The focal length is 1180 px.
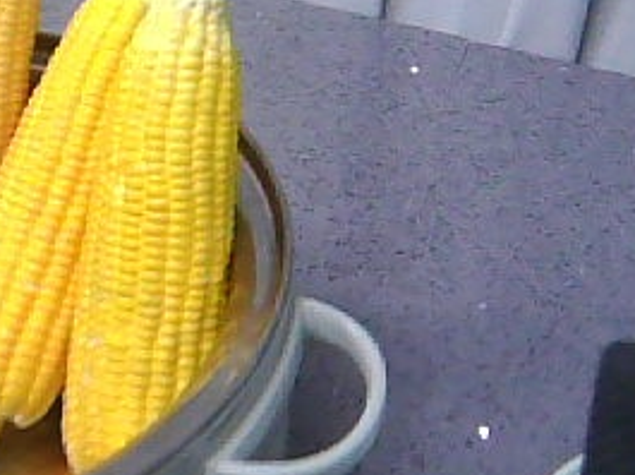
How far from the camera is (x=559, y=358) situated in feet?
1.787

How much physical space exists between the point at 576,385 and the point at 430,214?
0.123 m

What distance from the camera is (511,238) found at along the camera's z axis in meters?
0.605

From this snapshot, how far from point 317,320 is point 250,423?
47 mm

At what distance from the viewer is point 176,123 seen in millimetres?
363

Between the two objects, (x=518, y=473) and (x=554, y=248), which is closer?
(x=518, y=473)

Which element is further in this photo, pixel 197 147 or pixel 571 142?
pixel 571 142

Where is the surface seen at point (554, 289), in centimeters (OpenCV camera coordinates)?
(11.2, 2.4, 57.9)

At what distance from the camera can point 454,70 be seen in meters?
0.719

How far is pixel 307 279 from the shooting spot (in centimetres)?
56.9

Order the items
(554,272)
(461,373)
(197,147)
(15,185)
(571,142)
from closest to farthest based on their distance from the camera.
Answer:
1. (197,147)
2. (15,185)
3. (461,373)
4. (554,272)
5. (571,142)

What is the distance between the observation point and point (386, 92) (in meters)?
0.694

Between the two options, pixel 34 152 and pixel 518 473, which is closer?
pixel 34 152

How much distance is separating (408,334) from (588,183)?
159mm

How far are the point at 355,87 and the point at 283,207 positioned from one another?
1.025 ft

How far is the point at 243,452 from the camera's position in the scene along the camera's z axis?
0.337 meters

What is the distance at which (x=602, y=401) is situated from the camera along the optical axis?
0.412ft

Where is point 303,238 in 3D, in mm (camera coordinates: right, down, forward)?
(-7, 1, 591)

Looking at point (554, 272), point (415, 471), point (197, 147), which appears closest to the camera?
point (197, 147)

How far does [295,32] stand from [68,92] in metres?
0.348

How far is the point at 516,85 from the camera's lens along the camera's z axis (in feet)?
2.332

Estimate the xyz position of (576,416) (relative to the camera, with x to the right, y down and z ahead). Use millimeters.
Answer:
(108, 74, 520)

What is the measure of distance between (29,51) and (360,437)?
0.190 m
